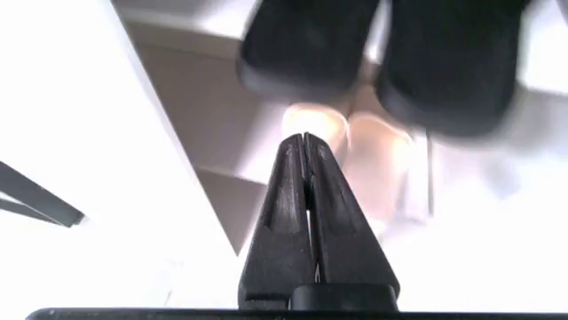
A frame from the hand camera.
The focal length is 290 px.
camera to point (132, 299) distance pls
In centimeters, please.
64.8

